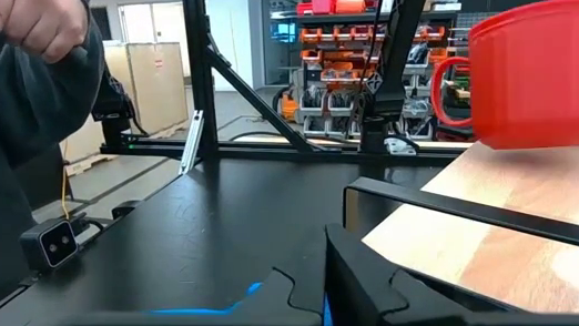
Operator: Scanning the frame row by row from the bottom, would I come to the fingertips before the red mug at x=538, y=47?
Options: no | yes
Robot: yes
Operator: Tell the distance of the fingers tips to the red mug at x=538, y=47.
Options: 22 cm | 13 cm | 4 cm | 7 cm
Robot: 22 cm
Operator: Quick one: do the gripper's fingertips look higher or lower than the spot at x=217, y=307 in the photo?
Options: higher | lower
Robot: higher
